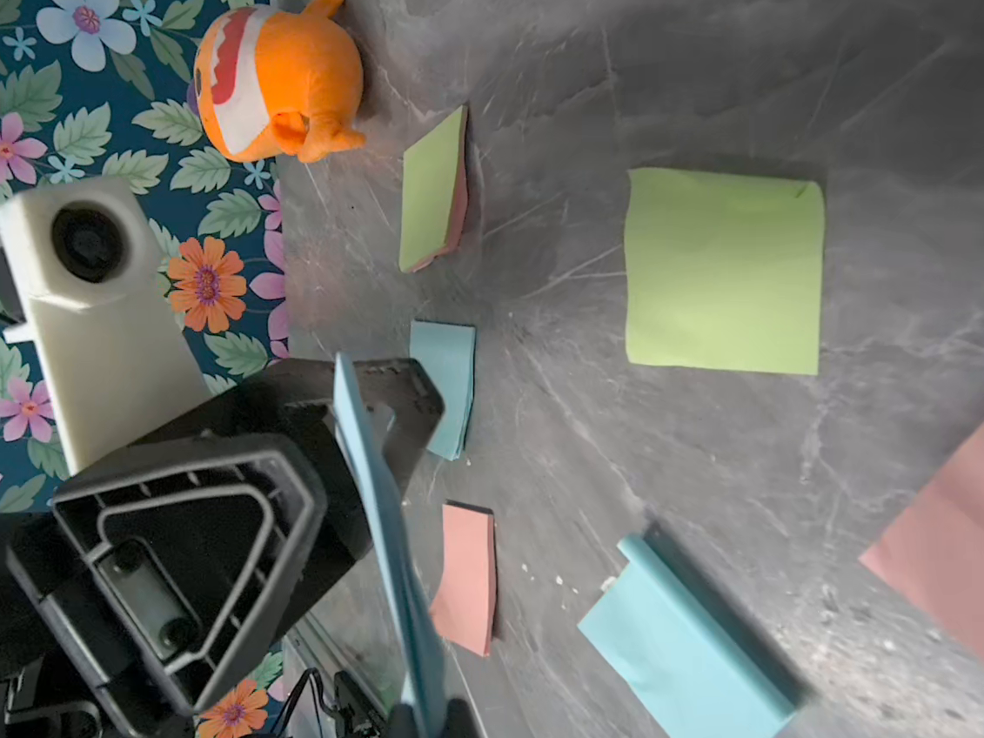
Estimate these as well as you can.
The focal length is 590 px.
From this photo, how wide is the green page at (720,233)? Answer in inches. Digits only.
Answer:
2.8
